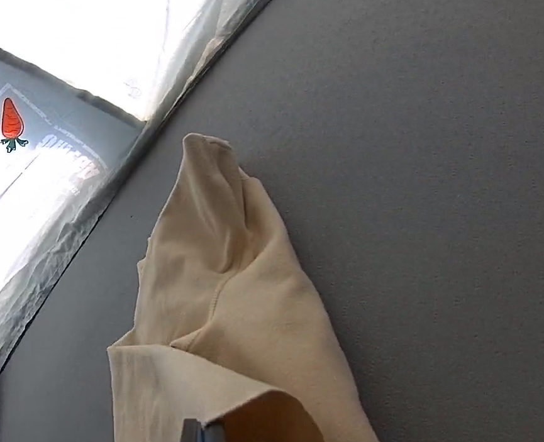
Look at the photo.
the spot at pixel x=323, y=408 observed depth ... 189 mm
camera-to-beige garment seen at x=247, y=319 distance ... 252 mm
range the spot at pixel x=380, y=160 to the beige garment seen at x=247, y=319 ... 125 mm
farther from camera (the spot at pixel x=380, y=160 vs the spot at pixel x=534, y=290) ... the spot at pixel x=380, y=160
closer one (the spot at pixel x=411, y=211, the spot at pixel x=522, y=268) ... the spot at pixel x=522, y=268
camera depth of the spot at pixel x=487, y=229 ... 213 mm
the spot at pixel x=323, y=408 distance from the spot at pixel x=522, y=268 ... 111 mm
